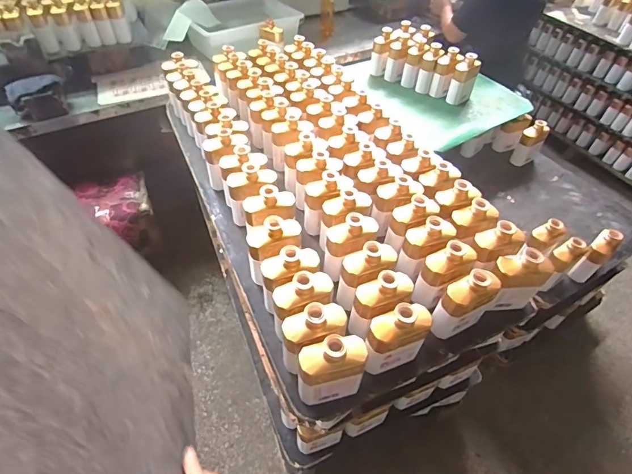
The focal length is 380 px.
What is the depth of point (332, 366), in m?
0.643
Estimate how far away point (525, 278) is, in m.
0.805
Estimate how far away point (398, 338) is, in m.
0.689
